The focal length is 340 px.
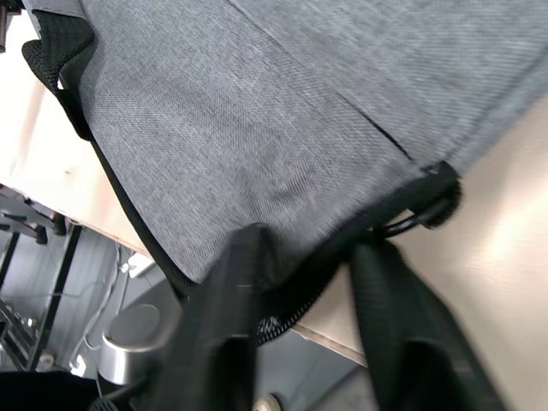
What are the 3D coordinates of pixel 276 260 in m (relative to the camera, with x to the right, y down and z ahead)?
(0.001, 0.015, 0.089)

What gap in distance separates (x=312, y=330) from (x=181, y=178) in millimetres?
64

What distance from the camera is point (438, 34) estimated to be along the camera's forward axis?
72mm

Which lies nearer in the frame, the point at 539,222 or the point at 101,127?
the point at 539,222

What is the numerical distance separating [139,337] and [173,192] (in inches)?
12.99

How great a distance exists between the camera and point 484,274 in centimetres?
9.0

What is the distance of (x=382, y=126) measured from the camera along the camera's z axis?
0.077 m

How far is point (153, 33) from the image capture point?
0.124 m

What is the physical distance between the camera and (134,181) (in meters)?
0.124

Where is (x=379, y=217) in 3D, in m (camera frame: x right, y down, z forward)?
(0.024, 0.003, 0.074)

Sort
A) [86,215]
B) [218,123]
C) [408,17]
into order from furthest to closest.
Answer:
[86,215] > [218,123] > [408,17]

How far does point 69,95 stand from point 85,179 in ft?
0.263

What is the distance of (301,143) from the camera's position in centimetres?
8.9

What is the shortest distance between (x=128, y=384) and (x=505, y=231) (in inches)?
14.53

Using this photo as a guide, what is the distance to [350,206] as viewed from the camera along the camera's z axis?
7.9 cm

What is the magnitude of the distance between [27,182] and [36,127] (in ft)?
0.179

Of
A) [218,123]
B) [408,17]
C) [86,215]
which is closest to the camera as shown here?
[408,17]

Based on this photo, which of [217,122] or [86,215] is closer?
[217,122]

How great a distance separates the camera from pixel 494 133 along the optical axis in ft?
0.231

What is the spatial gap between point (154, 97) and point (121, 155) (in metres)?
0.026

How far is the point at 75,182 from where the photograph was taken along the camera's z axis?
224 millimetres

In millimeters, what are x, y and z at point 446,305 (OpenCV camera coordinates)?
(36, 21, 69)
